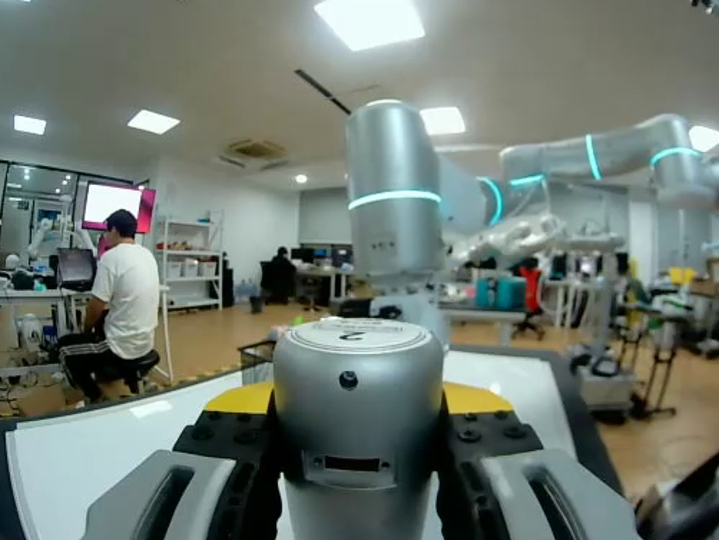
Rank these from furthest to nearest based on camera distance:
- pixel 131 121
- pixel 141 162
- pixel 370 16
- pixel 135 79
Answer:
pixel 141 162, pixel 131 121, pixel 135 79, pixel 370 16

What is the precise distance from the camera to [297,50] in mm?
1934

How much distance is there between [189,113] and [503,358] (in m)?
3.778

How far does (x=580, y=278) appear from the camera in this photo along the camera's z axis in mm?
3836

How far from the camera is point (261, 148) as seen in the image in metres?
4.098

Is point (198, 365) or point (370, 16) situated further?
point (198, 365)

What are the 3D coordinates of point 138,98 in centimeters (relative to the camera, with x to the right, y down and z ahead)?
(-241.9, -181.5, 223.1)

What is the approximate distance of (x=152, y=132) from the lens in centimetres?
310.2

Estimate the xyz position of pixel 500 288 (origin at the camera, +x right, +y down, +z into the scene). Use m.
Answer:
(0.784, 0.111, 1.564)

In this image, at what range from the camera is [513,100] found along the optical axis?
2440 millimetres

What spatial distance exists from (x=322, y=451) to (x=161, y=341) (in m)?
3.606

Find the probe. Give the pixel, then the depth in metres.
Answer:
[357, 423], 0.071 metres

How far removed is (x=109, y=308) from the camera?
45.70 inches

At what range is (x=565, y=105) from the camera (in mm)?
2235

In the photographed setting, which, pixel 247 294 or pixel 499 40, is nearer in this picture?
pixel 499 40

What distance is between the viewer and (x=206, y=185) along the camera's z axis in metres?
4.749

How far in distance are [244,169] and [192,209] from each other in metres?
1.204

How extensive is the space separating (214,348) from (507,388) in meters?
2.984
